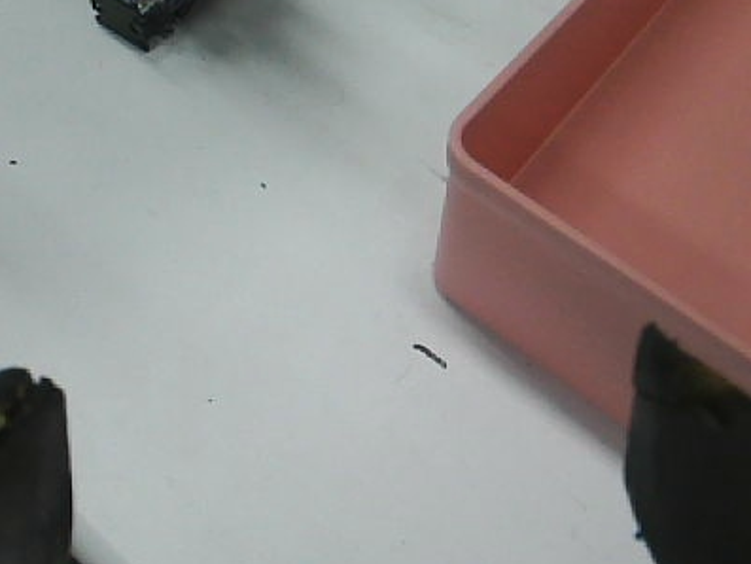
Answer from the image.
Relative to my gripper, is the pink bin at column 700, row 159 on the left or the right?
Right
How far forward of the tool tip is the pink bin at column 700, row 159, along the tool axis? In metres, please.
0.30 metres
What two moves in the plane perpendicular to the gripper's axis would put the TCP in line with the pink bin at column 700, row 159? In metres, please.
Right: 0.16 metres; down: 0.07 metres
